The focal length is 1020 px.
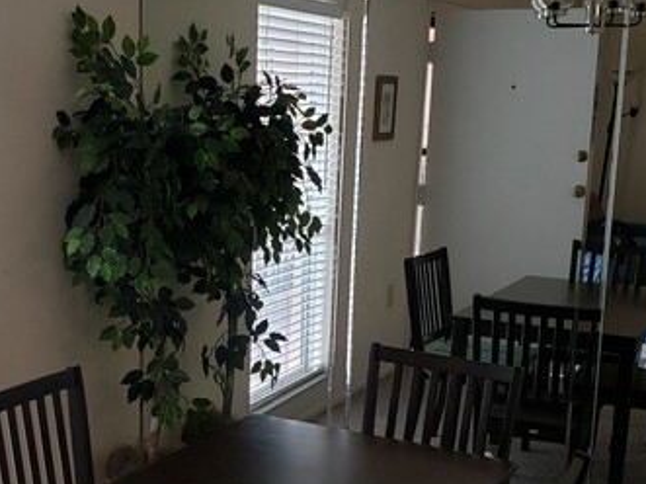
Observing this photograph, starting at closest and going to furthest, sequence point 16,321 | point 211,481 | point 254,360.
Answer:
point 211,481, point 16,321, point 254,360

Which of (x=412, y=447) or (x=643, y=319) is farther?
(x=643, y=319)

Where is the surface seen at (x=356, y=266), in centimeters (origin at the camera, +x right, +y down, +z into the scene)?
(12, 9, 369)

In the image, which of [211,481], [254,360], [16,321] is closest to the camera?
[211,481]

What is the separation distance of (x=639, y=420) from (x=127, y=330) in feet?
5.56

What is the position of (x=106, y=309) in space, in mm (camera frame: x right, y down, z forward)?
(-743, 233, 3481)

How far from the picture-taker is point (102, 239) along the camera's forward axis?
10.2 feet

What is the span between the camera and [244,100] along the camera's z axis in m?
3.46

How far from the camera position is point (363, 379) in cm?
377

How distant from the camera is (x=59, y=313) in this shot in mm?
3322

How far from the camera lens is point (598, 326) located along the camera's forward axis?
3.17 m

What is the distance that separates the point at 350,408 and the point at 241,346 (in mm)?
517

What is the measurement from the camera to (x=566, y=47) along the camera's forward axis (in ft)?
10.5

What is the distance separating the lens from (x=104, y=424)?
11.9ft

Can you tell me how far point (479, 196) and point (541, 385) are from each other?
0.68 meters

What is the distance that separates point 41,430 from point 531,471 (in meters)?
2.13

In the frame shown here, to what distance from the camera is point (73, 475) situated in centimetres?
251

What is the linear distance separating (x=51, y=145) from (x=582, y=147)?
1658 mm

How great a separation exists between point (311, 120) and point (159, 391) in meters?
1.08

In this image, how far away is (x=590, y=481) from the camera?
339 cm

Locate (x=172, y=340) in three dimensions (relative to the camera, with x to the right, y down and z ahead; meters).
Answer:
(-0.51, 0.33, 3.41)
